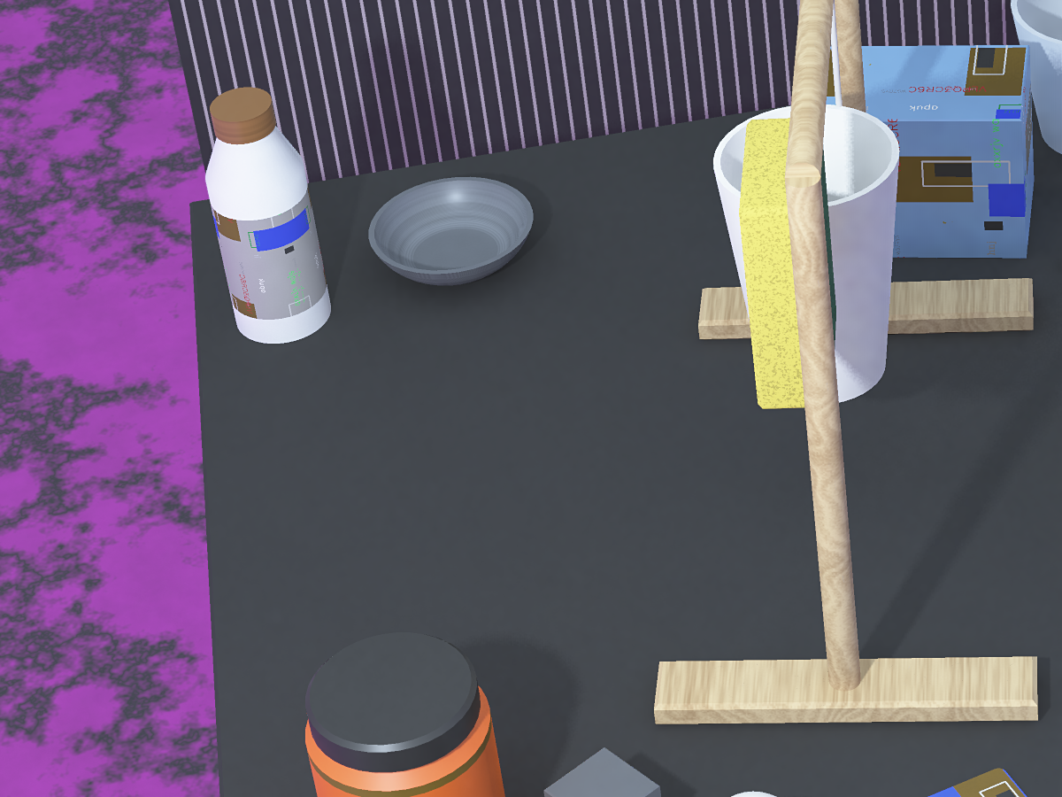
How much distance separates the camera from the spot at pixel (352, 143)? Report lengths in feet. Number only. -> 6.8
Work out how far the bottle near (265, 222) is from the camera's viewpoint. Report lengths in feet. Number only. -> 5.3
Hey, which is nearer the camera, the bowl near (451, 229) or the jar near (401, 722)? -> jar
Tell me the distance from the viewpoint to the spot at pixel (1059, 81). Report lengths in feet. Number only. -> 5.5
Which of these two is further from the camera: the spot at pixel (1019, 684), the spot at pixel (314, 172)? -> spot at pixel (314, 172)
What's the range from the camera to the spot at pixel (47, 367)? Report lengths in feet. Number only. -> 10.3
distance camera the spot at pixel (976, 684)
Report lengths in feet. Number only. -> 4.6
